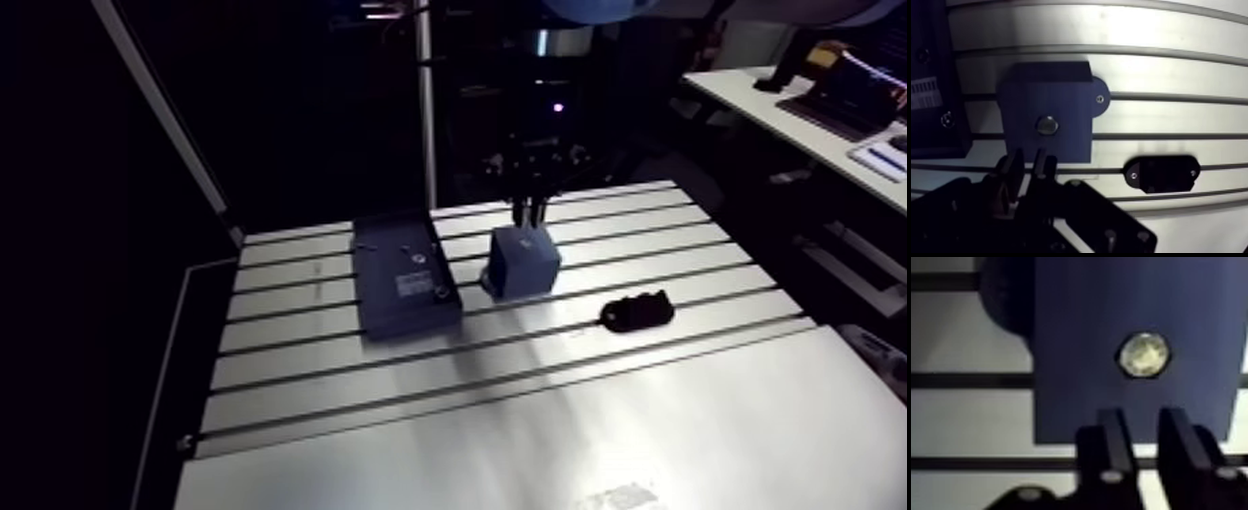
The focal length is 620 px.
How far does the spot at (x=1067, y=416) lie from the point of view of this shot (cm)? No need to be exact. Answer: around 22 centimetres
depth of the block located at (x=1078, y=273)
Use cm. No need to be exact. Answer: around 20 centimetres
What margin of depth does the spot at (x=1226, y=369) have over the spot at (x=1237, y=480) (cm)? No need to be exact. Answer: around 8 centimetres
